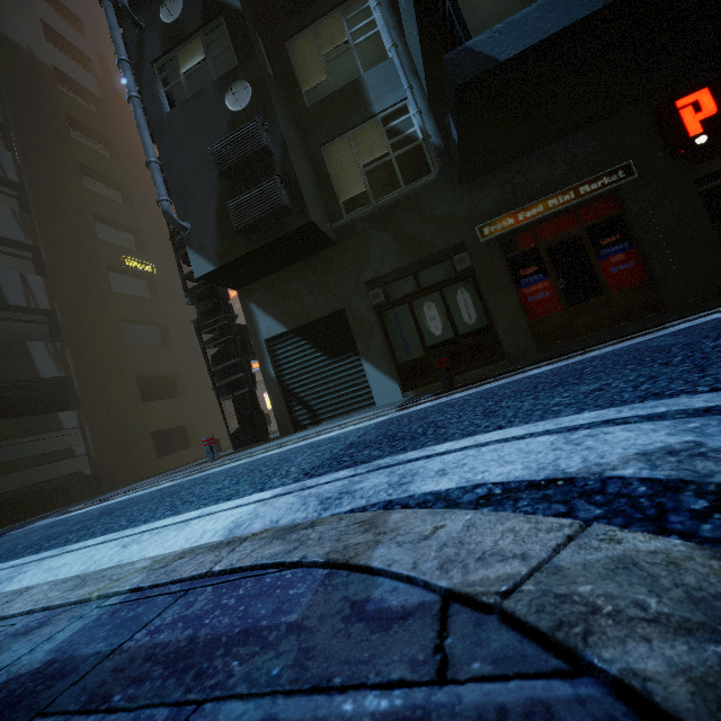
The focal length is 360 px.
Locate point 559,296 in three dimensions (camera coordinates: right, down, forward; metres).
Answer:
(4.12, -1.32, 7.47)

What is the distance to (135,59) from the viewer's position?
28.1 ft

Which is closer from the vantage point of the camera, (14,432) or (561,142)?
(561,142)

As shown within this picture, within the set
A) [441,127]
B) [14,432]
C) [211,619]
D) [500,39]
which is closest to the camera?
[211,619]

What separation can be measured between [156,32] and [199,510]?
11123mm

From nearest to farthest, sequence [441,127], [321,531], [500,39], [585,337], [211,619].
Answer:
[211,619] → [321,531] → [500,39] → [585,337] → [441,127]

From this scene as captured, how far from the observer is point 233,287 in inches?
364

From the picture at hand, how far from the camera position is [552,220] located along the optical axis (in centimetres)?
752

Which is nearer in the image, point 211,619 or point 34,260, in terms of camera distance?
point 211,619

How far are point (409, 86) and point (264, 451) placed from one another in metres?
8.13

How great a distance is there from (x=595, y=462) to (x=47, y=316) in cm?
2047

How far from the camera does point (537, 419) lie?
184cm

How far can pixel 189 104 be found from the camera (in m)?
8.12

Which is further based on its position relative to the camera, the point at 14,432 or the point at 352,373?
the point at 14,432

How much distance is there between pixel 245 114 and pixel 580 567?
374 inches

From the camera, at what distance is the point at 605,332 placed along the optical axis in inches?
281

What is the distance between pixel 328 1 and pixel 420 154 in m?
4.59

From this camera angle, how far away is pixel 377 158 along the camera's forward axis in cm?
856

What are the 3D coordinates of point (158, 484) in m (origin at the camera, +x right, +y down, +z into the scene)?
(-4.00, 2.46, 7.13)

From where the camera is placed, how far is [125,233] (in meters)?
21.5

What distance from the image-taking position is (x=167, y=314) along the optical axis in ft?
70.9

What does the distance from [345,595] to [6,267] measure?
2067 centimetres

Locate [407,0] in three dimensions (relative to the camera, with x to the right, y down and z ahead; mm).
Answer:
(802, -6178, 6188)
